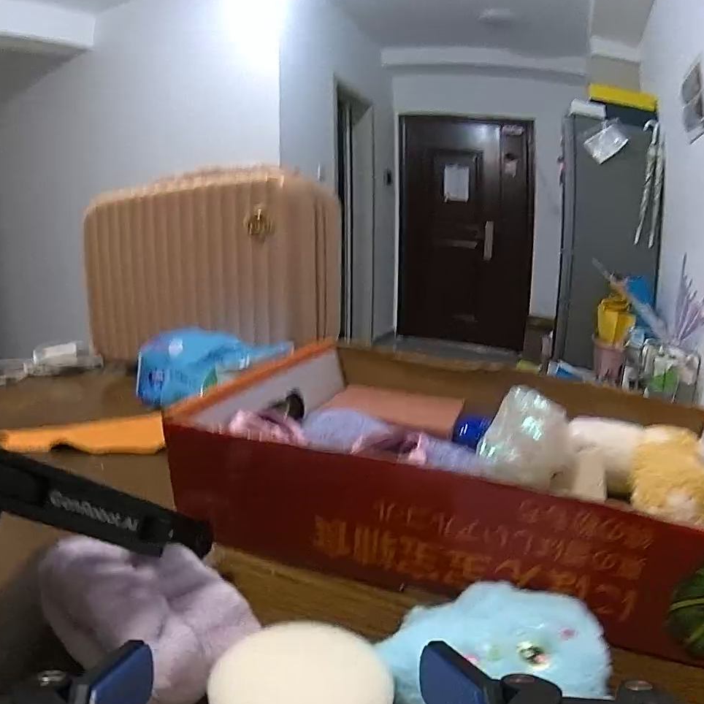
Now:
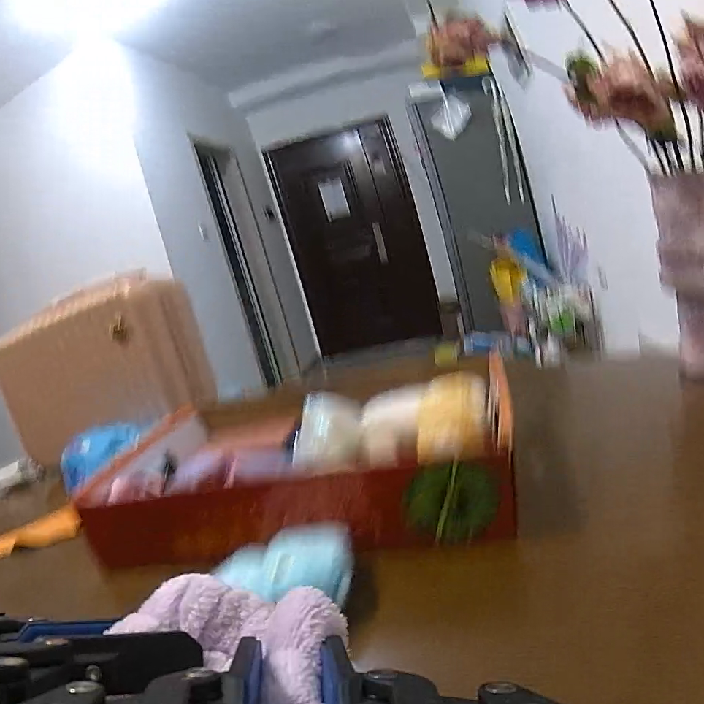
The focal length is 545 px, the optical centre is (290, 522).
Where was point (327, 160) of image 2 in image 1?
[460, 145]
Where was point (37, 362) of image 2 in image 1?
[139, 234]
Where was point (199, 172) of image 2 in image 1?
[334, 115]
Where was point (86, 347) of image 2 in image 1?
[207, 232]
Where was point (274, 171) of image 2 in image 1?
[404, 138]
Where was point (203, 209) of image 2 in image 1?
[328, 151]
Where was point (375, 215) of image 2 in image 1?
[492, 213]
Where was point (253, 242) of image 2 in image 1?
[365, 200]
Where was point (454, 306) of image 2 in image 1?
[544, 327]
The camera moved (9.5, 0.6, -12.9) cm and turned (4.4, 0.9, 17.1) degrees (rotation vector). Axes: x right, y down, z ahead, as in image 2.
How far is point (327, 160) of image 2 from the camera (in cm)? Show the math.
Match in image 1: (460, 145)
Lens distortion: too large to triangulate
Depth by eye ≈ 400.4 cm
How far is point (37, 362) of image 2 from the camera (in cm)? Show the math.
Match in image 1: (139, 234)
Lens distortion: too large to triangulate
Depth by eye ≈ 69.9 cm
